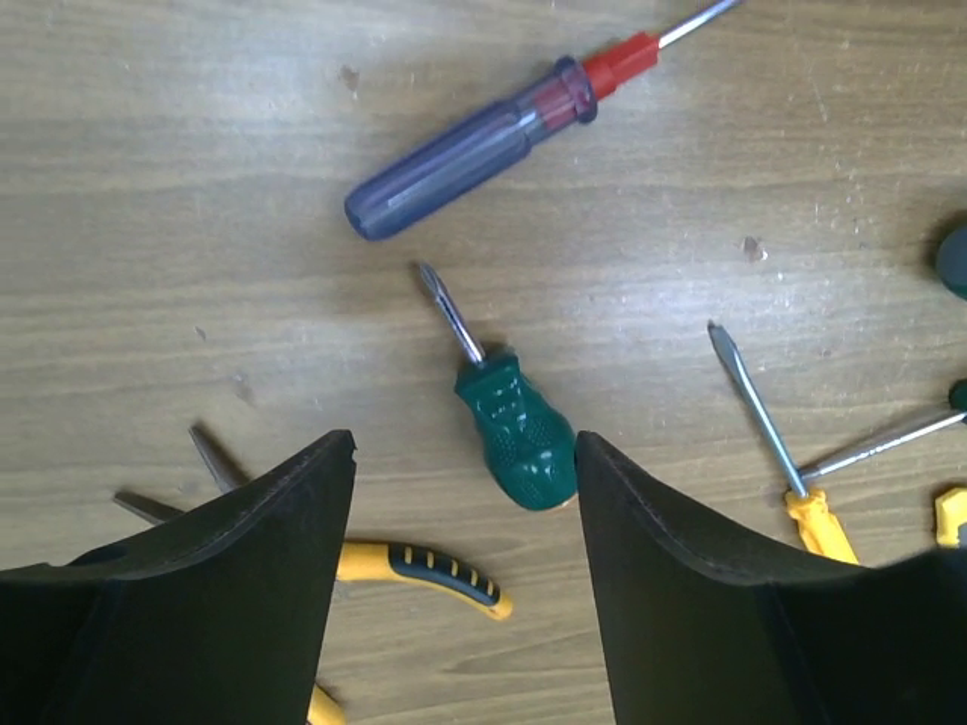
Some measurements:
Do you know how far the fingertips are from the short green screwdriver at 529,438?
57 mm from the fingertips.
